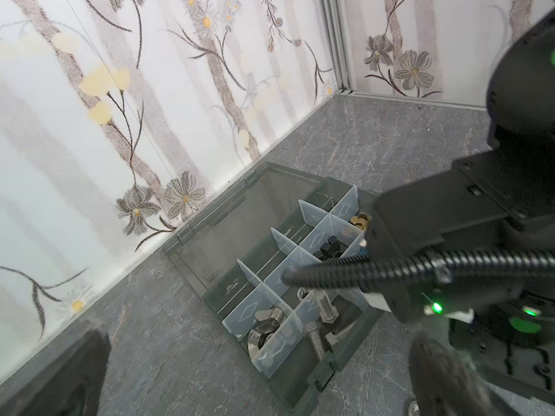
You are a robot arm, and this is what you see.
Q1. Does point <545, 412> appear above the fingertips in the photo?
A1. No.

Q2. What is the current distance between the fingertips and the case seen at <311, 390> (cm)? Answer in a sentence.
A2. From the fingertips, the distance to the case seen at <311, 390> comes to 29.2cm.

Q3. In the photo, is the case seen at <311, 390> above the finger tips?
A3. No.

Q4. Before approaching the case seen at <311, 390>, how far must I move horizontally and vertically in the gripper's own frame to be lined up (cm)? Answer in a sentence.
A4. Aligning the claw with the case seen at <311, 390> in the gripper frame takes 6.0cm right and 25.6cm down.

